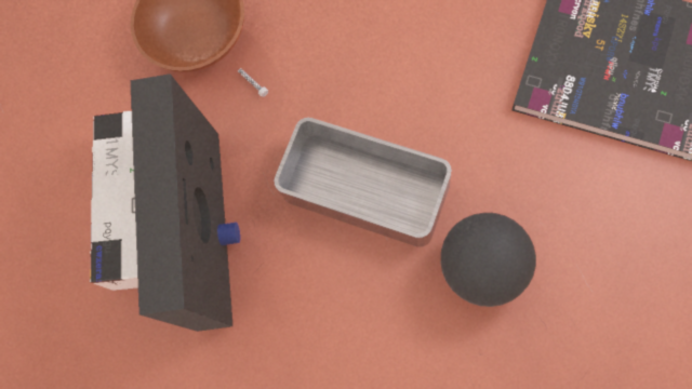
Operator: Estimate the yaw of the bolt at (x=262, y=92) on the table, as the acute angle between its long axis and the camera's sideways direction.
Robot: 45 deg
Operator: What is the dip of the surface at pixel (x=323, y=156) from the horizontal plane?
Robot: 0 deg
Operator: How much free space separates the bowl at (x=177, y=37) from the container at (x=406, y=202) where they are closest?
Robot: 8.9cm
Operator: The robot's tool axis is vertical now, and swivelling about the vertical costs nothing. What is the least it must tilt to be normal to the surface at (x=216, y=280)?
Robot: 90 deg
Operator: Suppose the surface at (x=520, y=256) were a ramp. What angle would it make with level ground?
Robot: 38 deg
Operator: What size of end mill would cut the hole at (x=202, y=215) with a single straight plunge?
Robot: 4.1cm
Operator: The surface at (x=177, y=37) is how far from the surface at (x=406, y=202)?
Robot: 24.6cm
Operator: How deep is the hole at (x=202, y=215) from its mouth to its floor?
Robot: 0.7cm
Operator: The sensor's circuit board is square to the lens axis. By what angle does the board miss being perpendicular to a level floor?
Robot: 73 deg
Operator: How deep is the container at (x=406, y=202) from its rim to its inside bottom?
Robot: 3.2cm
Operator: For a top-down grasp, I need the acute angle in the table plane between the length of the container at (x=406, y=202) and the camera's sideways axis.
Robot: 20 deg
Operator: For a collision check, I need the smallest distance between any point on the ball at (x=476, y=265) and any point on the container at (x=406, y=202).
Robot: 1.2cm
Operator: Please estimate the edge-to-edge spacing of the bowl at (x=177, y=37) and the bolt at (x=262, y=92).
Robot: 1.6cm
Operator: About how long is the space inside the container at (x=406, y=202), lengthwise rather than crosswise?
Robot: 11.8cm
